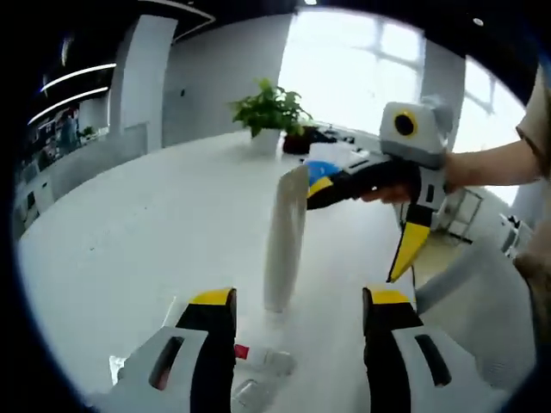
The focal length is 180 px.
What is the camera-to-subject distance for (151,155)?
0.684m

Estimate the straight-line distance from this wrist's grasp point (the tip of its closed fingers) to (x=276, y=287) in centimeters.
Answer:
3.7

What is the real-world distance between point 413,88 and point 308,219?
2.257m

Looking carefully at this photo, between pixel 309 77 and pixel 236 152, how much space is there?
168.5 centimetres

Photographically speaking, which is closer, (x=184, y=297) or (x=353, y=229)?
(x=184, y=297)

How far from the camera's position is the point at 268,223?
37.4cm

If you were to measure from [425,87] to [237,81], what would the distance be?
2.370 metres

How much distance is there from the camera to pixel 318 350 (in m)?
0.168

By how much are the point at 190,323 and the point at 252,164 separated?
0.672 m

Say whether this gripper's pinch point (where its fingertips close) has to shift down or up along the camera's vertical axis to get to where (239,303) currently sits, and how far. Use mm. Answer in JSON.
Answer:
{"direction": "down", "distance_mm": 69}

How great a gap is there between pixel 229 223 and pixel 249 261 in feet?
0.363

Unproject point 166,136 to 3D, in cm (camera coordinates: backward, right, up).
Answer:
(-241.4, -222.2, 131.9)

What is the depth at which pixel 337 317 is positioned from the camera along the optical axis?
21.2 centimetres

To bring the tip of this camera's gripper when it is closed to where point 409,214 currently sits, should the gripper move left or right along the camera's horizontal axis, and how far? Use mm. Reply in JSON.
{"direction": "right", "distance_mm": 110}

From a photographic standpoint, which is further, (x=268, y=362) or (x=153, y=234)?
(x=153, y=234)

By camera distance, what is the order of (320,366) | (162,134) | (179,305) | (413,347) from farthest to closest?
1. (162,134)
2. (179,305)
3. (320,366)
4. (413,347)

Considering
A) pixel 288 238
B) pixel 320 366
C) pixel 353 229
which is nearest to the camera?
pixel 288 238

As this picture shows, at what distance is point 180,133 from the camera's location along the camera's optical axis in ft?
7.765

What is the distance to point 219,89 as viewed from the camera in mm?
1948

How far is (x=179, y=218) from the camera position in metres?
0.332

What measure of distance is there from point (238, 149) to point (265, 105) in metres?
0.266

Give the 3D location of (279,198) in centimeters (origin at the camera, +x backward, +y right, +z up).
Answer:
(-10.1, -0.8, 0.8)

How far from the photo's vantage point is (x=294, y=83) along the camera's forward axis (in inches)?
71.38

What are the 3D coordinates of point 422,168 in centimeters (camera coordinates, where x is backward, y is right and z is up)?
(-15.3, 13.5, 4.6)

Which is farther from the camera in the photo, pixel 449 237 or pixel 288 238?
pixel 449 237

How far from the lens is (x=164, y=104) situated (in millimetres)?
2117

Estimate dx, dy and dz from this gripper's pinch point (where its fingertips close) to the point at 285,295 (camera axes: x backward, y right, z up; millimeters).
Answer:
(-43, -6, -32)
